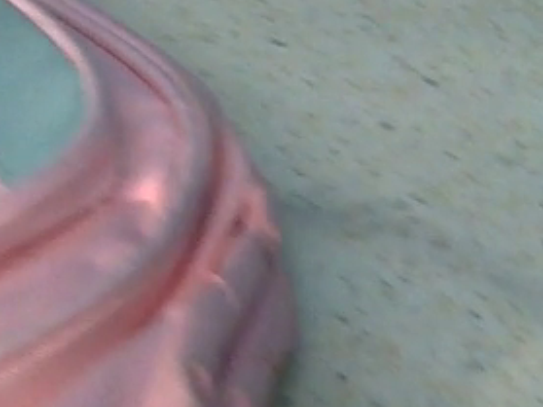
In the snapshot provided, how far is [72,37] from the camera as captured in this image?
0.630ft

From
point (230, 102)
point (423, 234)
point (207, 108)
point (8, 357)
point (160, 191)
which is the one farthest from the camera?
point (230, 102)

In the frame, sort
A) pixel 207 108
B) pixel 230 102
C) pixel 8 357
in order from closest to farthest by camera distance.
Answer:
1. pixel 8 357
2. pixel 207 108
3. pixel 230 102

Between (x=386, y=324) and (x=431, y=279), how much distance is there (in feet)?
0.063

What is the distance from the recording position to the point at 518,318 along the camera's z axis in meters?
0.192

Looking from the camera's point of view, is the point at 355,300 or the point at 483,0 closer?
the point at 355,300

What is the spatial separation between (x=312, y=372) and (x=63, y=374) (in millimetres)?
71

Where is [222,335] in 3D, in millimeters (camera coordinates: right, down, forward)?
(-9, 25, 141)

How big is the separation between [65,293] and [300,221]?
9.5 cm

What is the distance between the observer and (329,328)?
0.196m

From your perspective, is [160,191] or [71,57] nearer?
[160,191]

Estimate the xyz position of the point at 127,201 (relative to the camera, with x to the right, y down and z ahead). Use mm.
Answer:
(-29, 0, 161)

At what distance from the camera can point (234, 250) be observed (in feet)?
0.519

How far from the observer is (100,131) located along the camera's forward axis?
166 millimetres

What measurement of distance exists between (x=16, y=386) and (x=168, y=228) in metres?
0.042

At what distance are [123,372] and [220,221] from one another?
43 millimetres

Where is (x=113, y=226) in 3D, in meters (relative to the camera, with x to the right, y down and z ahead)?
(-0.031, 0.005, 0.155)

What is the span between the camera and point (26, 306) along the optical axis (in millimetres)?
139

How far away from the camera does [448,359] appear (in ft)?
0.608

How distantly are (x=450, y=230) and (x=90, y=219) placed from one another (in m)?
0.105

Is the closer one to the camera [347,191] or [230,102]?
[347,191]

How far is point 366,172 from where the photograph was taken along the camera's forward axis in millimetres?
234

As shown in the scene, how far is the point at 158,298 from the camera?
0.146m
